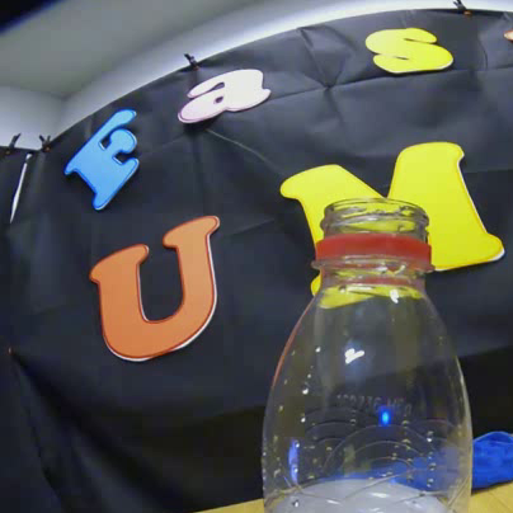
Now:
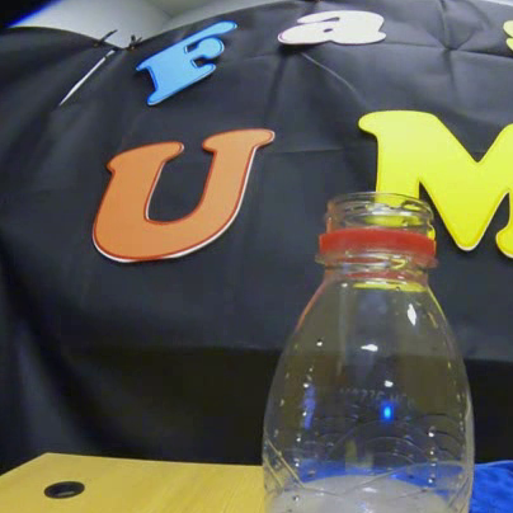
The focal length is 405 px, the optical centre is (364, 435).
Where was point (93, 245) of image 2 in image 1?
[110, 352]
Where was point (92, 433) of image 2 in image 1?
[164, 502]
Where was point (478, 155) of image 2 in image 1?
[384, 190]
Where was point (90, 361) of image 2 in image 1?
[145, 442]
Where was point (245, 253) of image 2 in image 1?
[235, 328]
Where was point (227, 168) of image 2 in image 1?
[192, 259]
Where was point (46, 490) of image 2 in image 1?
out of view
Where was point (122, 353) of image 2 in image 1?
[169, 430]
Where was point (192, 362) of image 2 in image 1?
[227, 423]
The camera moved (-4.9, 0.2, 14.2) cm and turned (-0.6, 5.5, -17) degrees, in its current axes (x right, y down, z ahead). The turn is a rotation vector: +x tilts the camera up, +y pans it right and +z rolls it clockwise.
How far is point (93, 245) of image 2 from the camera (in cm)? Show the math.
In image 1: (110, 352)
Lens distortion: too large to triangulate
Estimated depth ≈ 45.4 cm
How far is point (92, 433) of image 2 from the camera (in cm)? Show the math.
In image 1: (164, 502)
Lens distortion: too large to triangulate
Estimated depth ≈ 53.0 cm
